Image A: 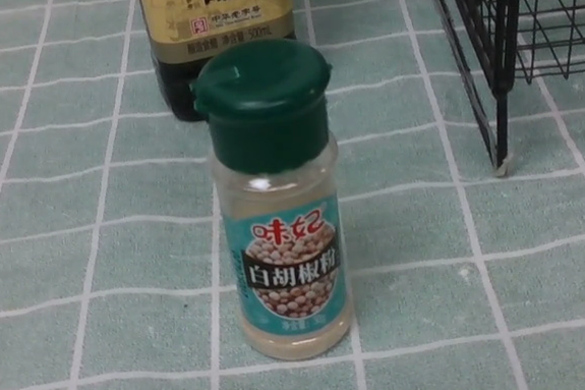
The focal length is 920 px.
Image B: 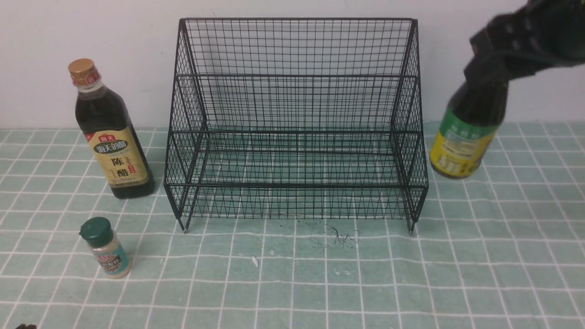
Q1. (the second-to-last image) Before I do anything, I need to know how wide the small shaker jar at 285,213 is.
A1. approx. 3.5 cm

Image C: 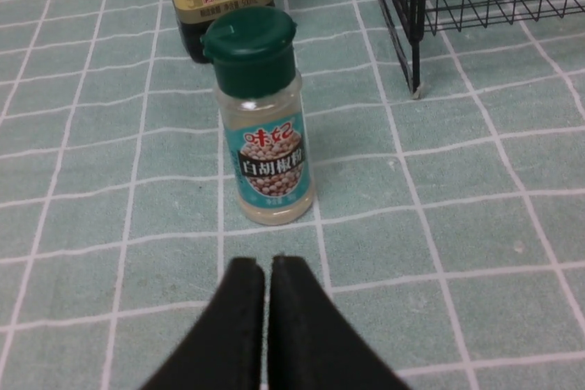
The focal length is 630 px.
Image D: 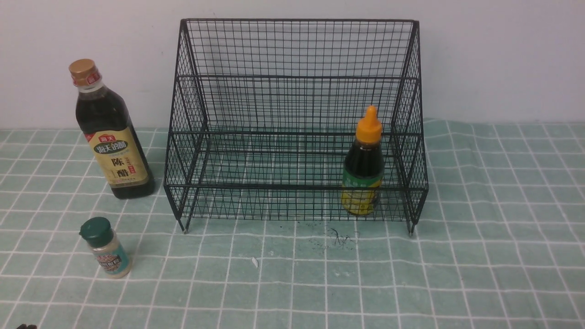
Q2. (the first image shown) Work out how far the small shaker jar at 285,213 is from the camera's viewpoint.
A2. approx. 26.8 cm

